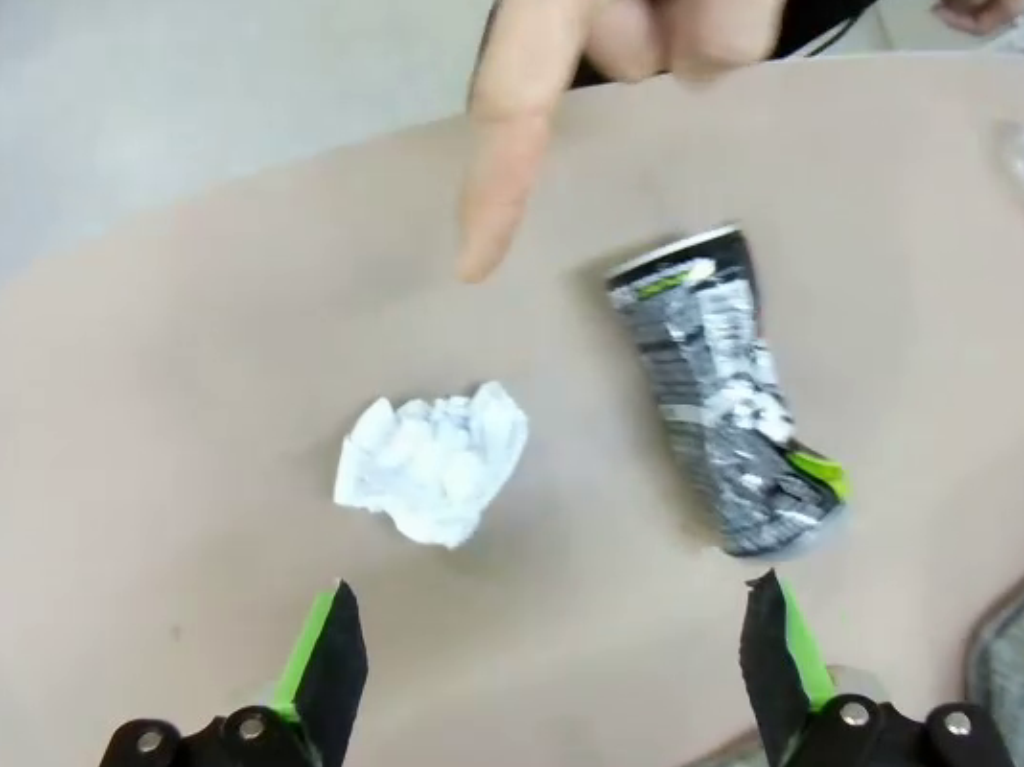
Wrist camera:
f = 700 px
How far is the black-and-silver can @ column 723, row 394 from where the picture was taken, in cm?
The camera is 22 centimetres from the black-and-silver can @ column 723, row 394.
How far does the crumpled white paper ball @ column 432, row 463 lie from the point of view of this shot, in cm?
Around 22 centimetres.
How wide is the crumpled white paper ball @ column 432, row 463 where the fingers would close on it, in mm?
It measures about 52 millimetres.
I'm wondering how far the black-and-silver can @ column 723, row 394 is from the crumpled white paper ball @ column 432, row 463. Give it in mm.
I get 97 millimetres.
